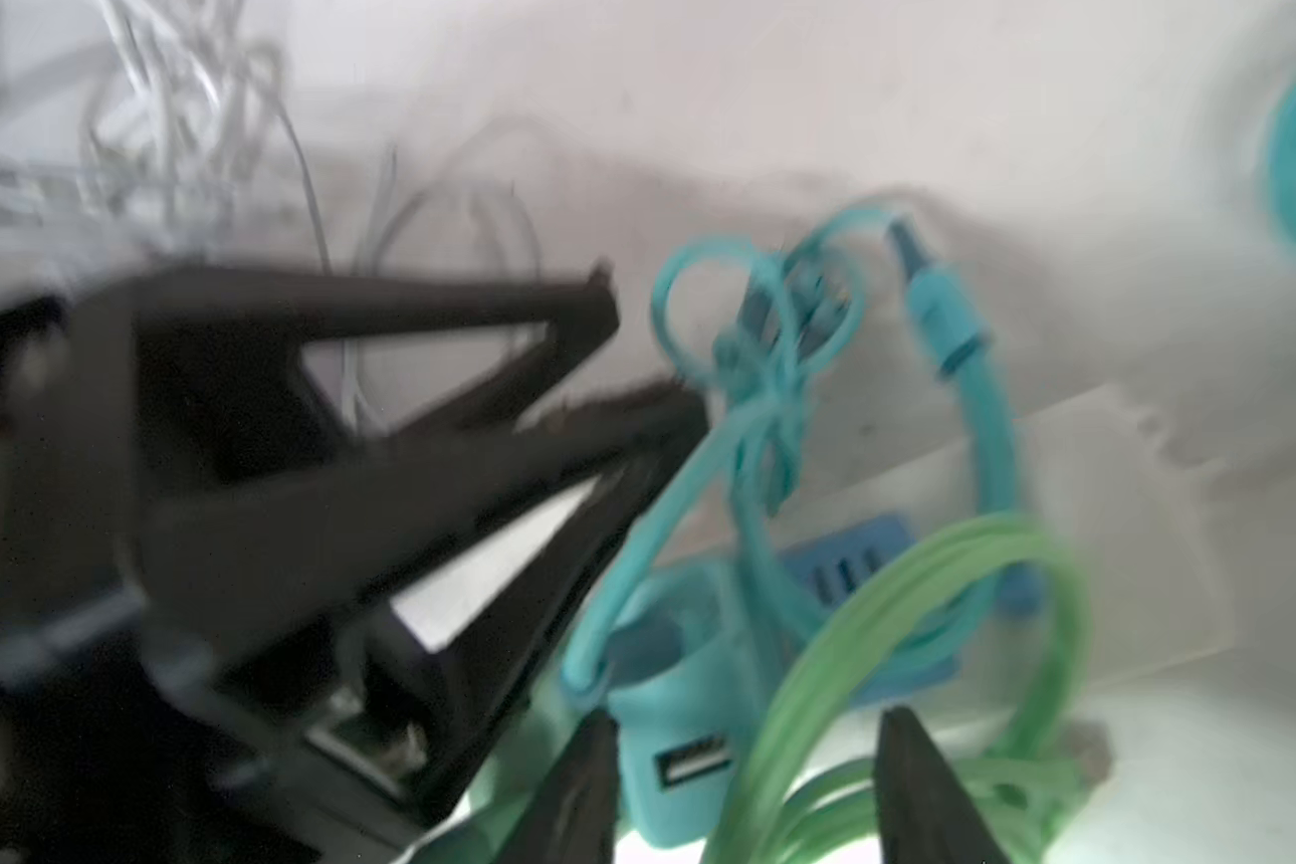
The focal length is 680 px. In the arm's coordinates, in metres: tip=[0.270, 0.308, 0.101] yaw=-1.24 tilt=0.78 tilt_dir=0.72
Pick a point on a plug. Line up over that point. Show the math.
Plug: at (673, 702)
Going straight down, the gripper lands at: (754, 729)
Gap right in the picture ≈ -0.018 m
Gap up in the picture ≈ 0.000 m
Picture right, in the arm's axes = (cos(yaw), sin(yaw)) = (cos(-1.24), sin(-1.24)) = (0.325, -0.946)
Picture up, in the arm's axes = (-sin(yaw), cos(yaw)) = (0.946, 0.325)
Move = gap right · picture right + gap up · picture up = -0.018 · (0.325, -0.946) + 0.000 · (0.946, 0.325) = (-0.006, 0.017) m
Target = tip + move = (0.270, 0.308) + (-0.006, 0.017) = (0.264, 0.325) m
Length of the move = √((-0.006)² + 0.017²) = 0.018 m
Lined up to begin with (within 0.02 m)? 0.018 < 0.02, so yes
